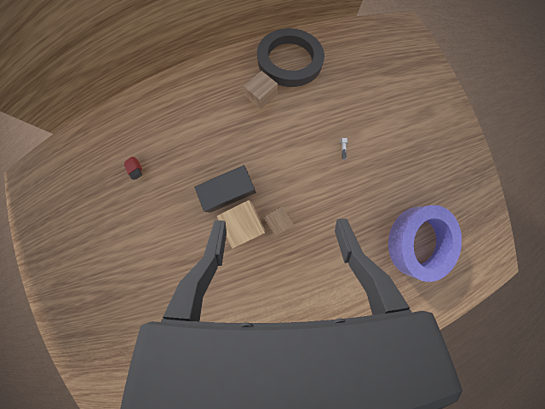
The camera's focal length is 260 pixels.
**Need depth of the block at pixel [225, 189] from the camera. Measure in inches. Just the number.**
13.7

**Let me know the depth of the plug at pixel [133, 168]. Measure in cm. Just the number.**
37.3

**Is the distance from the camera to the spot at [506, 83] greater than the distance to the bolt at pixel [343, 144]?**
yes

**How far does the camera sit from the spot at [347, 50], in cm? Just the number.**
40.8

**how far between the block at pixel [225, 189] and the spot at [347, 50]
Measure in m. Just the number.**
0.332

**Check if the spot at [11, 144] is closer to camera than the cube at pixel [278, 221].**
no

